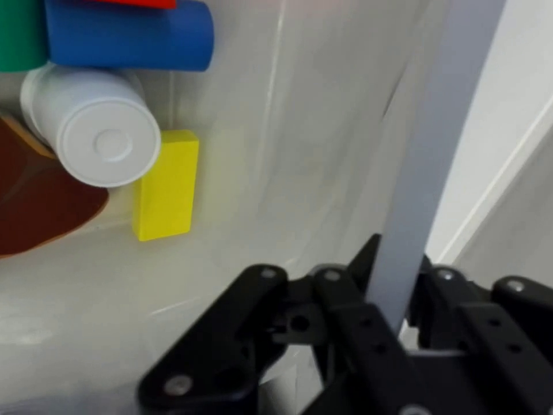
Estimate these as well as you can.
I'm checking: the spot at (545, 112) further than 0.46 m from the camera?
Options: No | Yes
No
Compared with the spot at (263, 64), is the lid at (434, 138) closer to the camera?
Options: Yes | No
Yes
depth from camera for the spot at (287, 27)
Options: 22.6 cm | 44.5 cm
22.6 cm
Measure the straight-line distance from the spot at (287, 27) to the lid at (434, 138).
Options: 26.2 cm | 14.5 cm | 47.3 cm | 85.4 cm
14.5 cm
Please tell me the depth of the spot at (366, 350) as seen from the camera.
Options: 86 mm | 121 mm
86 mm
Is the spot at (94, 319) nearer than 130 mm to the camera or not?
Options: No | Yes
No
